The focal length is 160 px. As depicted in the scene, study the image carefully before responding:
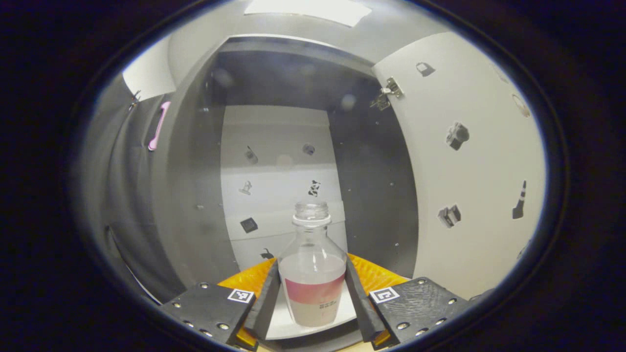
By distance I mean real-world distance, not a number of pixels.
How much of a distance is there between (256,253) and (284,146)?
0.378m

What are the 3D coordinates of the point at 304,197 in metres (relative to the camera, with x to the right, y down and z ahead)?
(-0.023, 0.063, 0.466)

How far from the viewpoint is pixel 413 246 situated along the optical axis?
26.0cm

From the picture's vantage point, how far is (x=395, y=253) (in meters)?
0.309

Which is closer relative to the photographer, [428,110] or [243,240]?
[428,110]

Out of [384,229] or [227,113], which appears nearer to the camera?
[384,229]

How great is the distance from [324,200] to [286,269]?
15.41 inches

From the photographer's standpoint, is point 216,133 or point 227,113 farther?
point 227,113

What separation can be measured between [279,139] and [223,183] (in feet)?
0.756

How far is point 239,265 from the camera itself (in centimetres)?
35.5

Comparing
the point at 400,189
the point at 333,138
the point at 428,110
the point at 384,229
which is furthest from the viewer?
the point at 333,138

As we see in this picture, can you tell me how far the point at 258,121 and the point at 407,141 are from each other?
429 millimetres

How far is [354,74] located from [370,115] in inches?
5.08

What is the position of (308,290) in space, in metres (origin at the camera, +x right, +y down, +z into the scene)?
(-0.003, 0.101, 0.095)

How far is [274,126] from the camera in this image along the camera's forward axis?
18.58 inches

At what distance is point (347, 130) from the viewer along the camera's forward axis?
0.457 metres

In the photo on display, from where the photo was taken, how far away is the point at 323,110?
1.765 feet

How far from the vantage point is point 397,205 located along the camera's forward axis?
1.019 ft

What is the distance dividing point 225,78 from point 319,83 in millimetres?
243

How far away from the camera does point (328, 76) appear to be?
0.307 meters

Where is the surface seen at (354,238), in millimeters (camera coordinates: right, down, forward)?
(139, 221, 464)

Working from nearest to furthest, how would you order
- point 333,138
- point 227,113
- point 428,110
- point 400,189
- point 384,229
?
point 428,110, point 400,189, point 384,229, point 227,113, point 333,138

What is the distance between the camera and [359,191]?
0.435 metres
